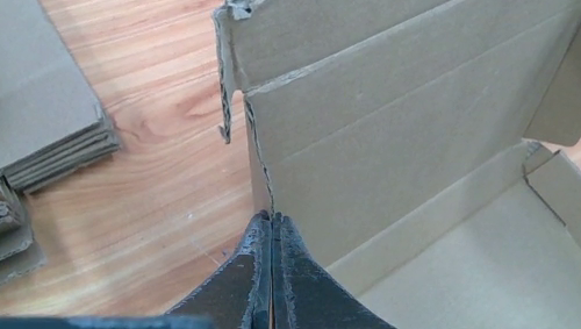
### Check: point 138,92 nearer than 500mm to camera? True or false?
true

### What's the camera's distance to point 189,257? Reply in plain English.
Point 189,257 appears at a camera distance of 268mm.

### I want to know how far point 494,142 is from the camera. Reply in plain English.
Point 494,142 is at a depth of 280mm.

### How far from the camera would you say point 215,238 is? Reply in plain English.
From where the picture was taken, point 215,238 is about 276mm away.

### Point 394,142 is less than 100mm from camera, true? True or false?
false

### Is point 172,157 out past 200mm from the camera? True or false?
true

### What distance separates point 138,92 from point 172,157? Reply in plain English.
The real-world distance between point 138,92 and point 172,157 is approximately 51mm.

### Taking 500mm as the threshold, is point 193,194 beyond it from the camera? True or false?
false

